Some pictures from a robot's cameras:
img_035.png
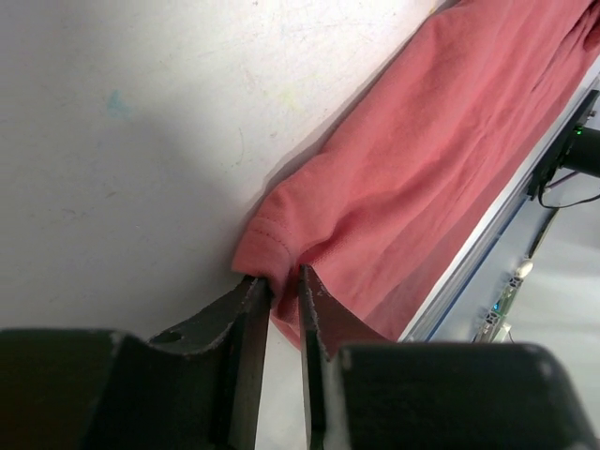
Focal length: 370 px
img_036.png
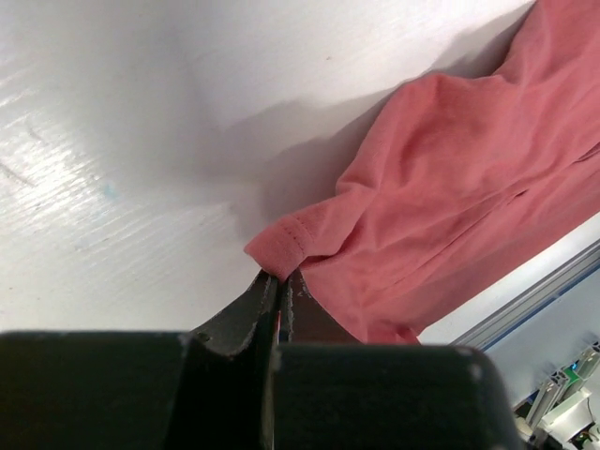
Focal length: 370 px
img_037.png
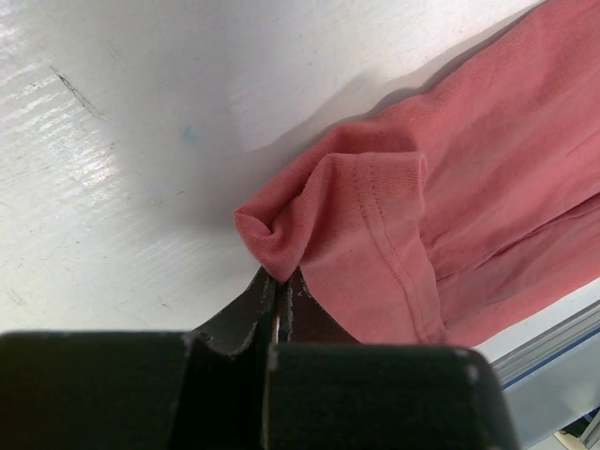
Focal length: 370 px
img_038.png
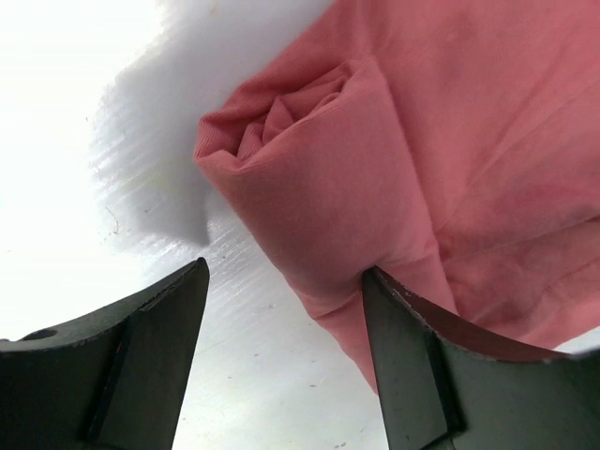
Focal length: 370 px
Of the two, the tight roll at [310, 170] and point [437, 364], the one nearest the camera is point [437, 364].
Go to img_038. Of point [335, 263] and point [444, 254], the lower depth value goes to point [335, 263].
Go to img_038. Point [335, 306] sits 6 in from the camera.
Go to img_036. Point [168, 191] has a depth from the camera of 6 in.
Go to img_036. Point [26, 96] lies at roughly 4 in from the camera.
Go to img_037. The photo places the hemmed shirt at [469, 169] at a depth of 7 in.
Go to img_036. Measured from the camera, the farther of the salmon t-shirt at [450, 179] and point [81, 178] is the salmon t-shirt at [450, 179].
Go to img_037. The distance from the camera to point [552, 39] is 6 in.
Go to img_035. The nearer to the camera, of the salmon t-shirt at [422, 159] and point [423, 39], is point [423, 39].
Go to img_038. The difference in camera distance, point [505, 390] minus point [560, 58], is -4 in.
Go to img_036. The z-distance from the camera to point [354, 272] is 9 in.
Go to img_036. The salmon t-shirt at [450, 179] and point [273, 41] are 5 in apart.
